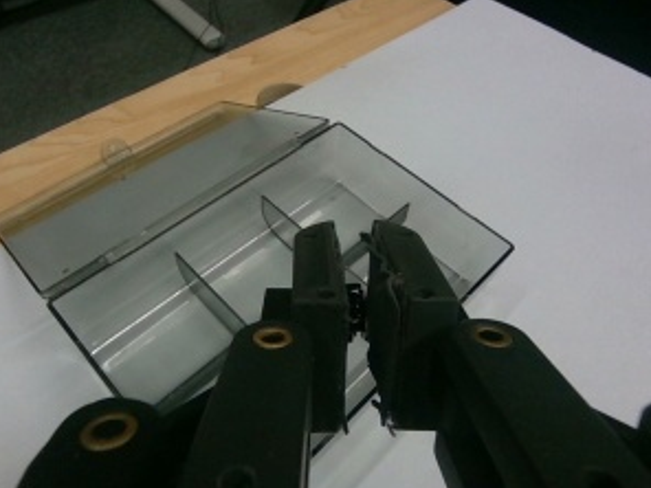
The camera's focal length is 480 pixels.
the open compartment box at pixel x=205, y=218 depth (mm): 246
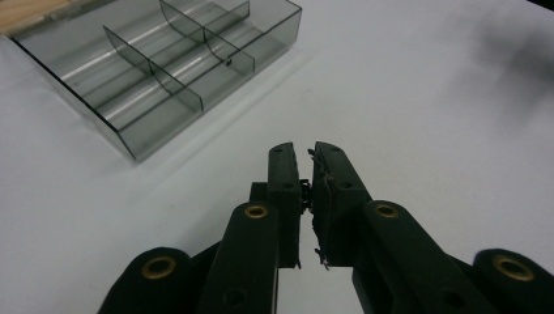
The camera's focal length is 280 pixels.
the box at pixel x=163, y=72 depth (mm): 222
